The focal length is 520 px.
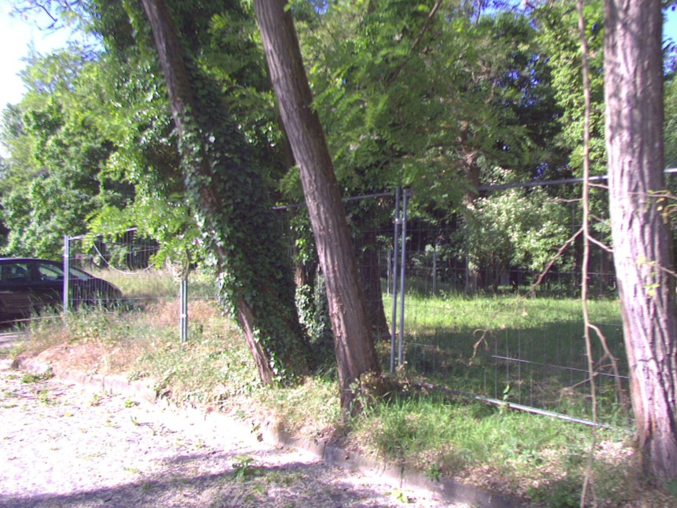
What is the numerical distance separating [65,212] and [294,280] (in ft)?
103

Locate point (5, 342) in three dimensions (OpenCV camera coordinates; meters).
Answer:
(-6.54, 1.68, 10.59)

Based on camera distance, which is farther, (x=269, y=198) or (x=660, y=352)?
(x=660, y=352)

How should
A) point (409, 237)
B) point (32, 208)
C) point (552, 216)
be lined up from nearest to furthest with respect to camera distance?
point (409, 237) → point (552, 216) → point (32, 208)

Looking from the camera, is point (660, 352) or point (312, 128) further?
point (660, 352)

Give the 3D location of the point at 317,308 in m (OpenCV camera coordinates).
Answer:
(-0.26, 0.69, 6.72)

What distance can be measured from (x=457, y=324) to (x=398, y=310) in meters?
6.38

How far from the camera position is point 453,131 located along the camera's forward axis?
4.45 meters

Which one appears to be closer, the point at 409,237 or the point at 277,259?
the point at 409,237

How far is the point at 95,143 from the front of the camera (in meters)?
33.6

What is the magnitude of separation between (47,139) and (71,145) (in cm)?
582

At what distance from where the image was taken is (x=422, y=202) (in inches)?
181

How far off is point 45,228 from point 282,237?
33.5 metres

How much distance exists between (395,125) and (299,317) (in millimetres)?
2620

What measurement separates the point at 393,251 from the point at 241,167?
1.80 metres

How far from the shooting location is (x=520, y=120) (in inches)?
152

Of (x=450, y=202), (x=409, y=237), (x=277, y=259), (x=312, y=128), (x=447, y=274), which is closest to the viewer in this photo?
(x=312, y=128)

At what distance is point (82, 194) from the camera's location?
1328 inches

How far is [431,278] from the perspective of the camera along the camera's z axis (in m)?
24.5

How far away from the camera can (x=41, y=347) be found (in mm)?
8449

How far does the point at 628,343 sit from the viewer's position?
7.97 metres

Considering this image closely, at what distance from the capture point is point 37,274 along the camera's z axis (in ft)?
43.4

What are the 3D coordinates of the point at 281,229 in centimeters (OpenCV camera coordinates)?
(-59, -26, 555)
